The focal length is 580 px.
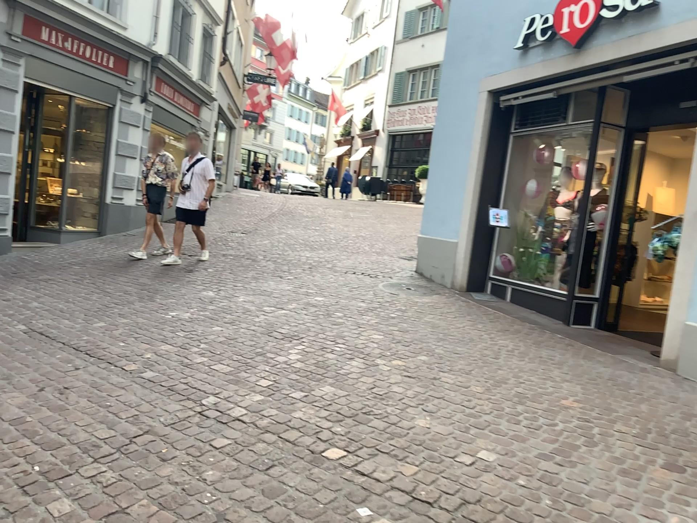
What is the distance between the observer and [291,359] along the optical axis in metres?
4.12

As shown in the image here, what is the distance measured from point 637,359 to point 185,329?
3.71 m

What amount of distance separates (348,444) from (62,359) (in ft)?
7.35

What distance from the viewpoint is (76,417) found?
305 cm

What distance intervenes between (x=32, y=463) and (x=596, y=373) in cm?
361

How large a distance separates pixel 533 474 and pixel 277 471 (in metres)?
1.15

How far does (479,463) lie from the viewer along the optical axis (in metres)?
2.70

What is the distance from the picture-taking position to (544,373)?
414cm

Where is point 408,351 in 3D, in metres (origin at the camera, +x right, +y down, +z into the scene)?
(0.50, 0.69, 4.48)

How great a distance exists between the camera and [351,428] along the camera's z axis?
303 centimetres

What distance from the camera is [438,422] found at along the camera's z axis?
3158mm

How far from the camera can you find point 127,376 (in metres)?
3.68

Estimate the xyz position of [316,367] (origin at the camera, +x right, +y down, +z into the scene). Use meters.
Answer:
(-0.19, 0.72, 3.97)

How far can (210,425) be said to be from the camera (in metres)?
3.00

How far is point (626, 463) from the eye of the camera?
2785 mm

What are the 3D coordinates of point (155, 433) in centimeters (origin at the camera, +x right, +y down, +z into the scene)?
(-93, 85, 289)

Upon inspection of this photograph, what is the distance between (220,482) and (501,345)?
299 centimetres
